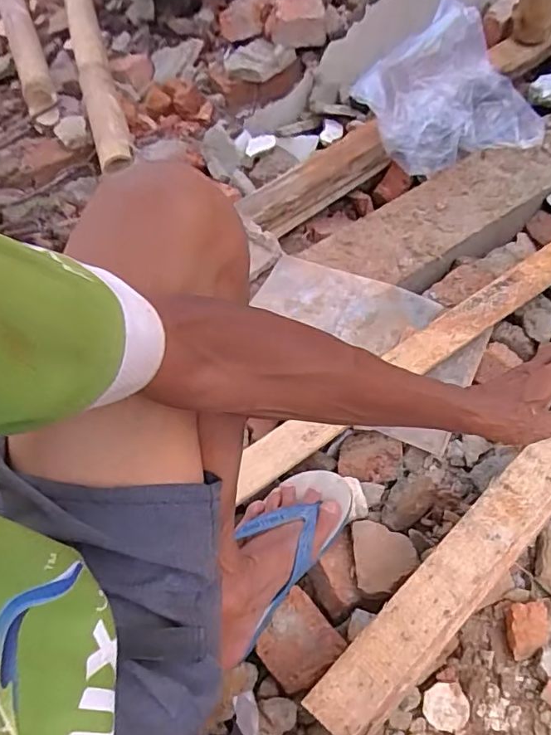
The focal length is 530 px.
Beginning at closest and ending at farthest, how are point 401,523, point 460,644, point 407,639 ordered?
point 407,639, point 460,644, point 401,523

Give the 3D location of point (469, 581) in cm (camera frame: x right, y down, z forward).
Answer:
(19.6, 21.7, 48.5)

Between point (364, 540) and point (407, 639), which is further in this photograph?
point (364, 540)

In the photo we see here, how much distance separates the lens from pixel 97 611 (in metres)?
0.301

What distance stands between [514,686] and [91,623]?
465mm

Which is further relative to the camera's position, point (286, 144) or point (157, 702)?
point (286, 144)

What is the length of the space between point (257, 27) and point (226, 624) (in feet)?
3.526

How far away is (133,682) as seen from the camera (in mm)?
354

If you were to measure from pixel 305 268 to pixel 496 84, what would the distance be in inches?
21.13

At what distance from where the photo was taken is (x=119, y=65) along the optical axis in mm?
1274

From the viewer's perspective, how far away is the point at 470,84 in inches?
39.21

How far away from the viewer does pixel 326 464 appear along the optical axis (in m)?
0.689

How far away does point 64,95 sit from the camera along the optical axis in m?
1.258

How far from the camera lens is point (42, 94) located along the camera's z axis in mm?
1160

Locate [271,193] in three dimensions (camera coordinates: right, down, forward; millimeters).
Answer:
(3, -285, 958)

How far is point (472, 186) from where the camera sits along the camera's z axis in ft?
3.104

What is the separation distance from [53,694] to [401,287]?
703mm

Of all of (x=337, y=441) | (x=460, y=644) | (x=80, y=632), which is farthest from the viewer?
(x=337, y=441)

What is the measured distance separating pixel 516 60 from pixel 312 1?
0.418m

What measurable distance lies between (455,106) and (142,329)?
89.3 cm

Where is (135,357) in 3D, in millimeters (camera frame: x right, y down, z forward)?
(-72, -2, 297)

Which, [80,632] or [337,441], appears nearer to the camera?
[80,632]

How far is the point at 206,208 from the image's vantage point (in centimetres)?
39.9
